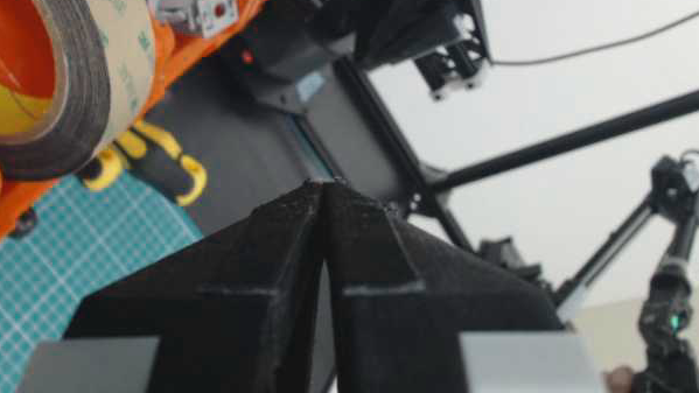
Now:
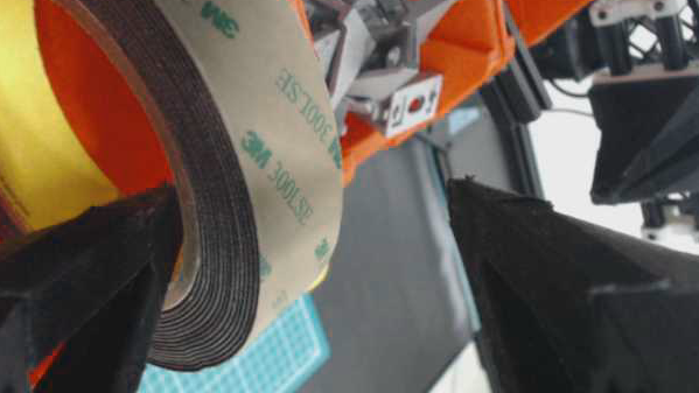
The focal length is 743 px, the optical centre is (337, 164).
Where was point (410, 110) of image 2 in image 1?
[216, 15]
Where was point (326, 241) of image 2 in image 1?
[144, 36]
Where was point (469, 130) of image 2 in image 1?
[319, 94]
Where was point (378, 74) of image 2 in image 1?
out of view
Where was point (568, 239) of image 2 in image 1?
on the gripper
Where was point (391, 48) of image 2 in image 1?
out of view
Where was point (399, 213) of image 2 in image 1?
[281, 178]
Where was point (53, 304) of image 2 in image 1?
on the gripper
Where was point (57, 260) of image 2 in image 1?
on the gripper
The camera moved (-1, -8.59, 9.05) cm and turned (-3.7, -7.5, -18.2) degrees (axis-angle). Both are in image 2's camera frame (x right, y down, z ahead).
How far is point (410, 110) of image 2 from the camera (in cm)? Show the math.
Same point in image 1: (216, 15)
Lens distortion: small
Without the rotation = (216, 15) rotated by (3.7, 7.5, 18.2) degrees = (372, -49)
Shift in y = -49 - 110 = -159 px
Pixels from centre = -49 - 164 = -213 px
Depth = (focal length * move down - pixels from centre * move ahead) / shift = (743 * (-8.59) - (-213) * 9.05) / (-159) = (-6382.37 - (-1927.65)) / (-159) = -4454.72 / (-159) = 28.0 cm
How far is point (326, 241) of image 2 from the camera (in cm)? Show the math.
Same point in image 1: (144, 36)
Lens distortion: small
Without the rotation = (144, 36) rotated by (3.7, 7.5, 18.2) degrees = (298, -49)
Shift in y = -49 - 241 = -290 px
Pixels from centre = -49 - 164 = -213 px
Depth = (focal length * move down - pixels from centre * move ahead) / shift = (743 * (-8.59) - (-213) * 9.05) / (-290) = (-6382.37 - (-1927.65)) / (-290) = -4454.72 / (-290) = 15.4 cm
